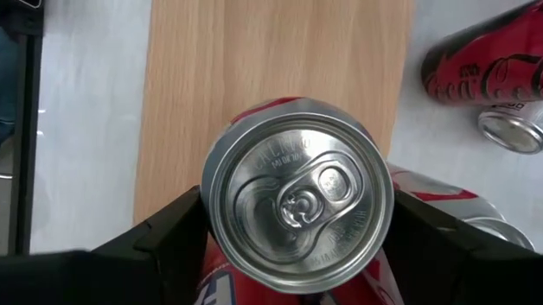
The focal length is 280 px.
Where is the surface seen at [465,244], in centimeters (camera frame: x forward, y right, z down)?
(6.4, 4.5, 2.1)

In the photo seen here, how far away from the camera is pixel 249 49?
0.209 metres

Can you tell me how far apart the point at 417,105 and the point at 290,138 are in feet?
0.767

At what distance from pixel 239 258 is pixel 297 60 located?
0.164m

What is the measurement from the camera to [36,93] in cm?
24.7

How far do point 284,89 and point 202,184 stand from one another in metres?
0.142

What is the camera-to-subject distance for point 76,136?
0.253m

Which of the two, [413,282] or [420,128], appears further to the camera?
[420,128]

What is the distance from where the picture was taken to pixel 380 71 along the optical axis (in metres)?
0.218

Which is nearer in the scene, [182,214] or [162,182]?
[182,214]

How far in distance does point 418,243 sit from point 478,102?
0.654 ft

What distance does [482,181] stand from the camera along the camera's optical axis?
28.5cm

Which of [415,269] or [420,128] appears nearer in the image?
[415,269]

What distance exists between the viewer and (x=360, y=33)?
8.37 inches

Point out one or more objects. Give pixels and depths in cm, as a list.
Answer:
- silver can (298,203): 8.6 cm

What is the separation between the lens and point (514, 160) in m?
0.285

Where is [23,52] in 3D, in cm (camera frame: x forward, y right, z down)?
(24.1, -21.6, -8.7)

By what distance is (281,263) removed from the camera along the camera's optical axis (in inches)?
3.44
